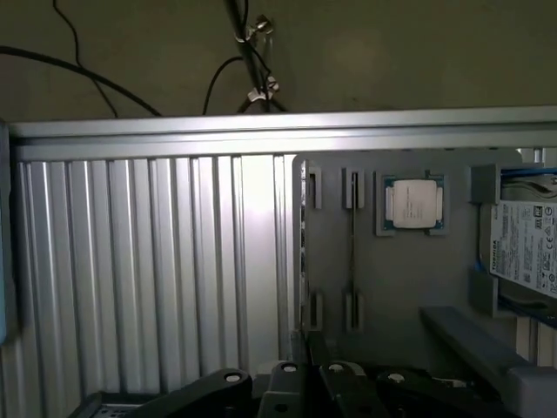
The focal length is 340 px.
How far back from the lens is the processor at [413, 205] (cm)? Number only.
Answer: 29.5
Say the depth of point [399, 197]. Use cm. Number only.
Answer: 29.5
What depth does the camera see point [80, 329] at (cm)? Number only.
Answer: 33.4
